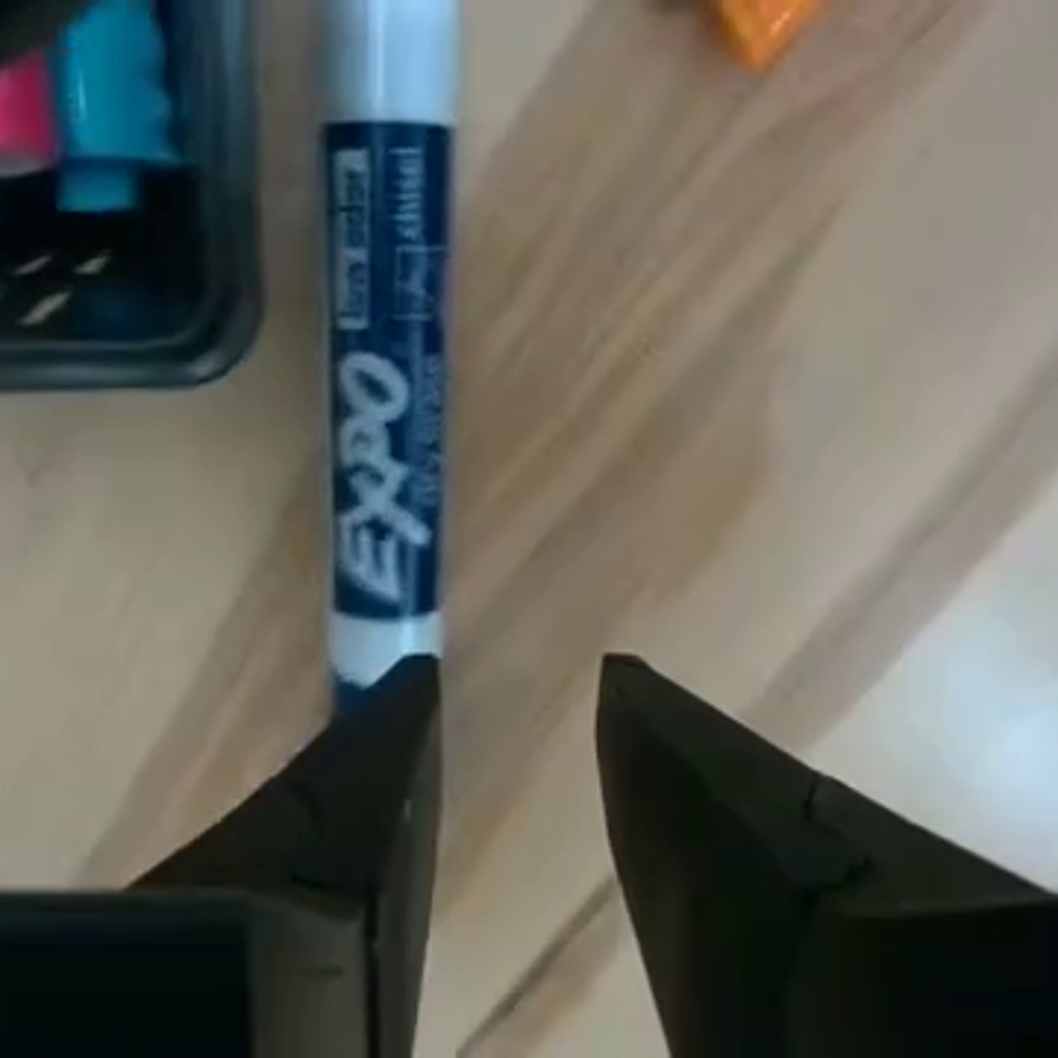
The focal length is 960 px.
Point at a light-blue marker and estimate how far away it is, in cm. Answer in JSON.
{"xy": [389, 48], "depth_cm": 11.2}
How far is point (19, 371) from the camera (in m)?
0.084
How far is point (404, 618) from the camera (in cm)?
13.2
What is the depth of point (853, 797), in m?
0.072
